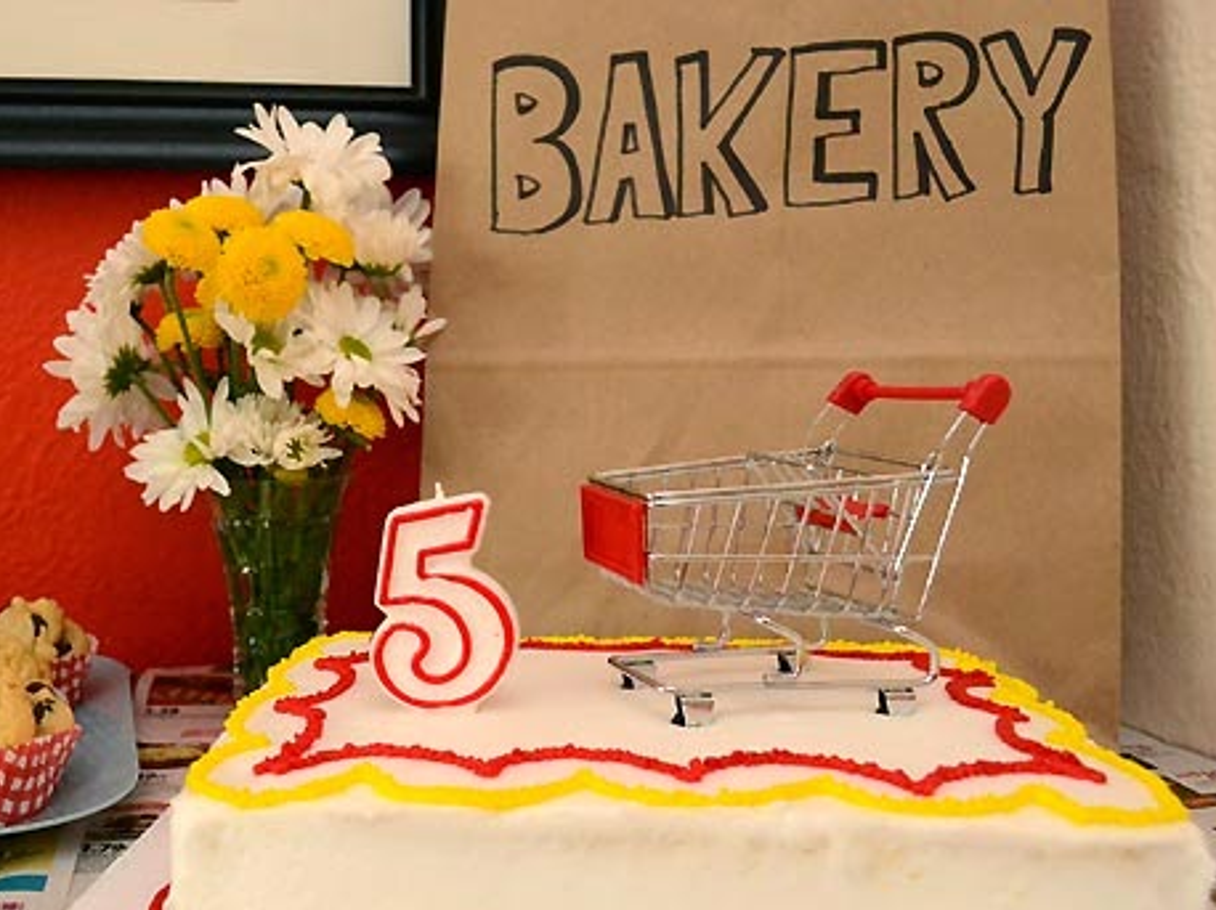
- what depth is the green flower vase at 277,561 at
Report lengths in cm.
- 92.4 cm.
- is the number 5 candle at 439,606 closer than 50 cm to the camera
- No.
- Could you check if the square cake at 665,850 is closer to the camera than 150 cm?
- Yes.
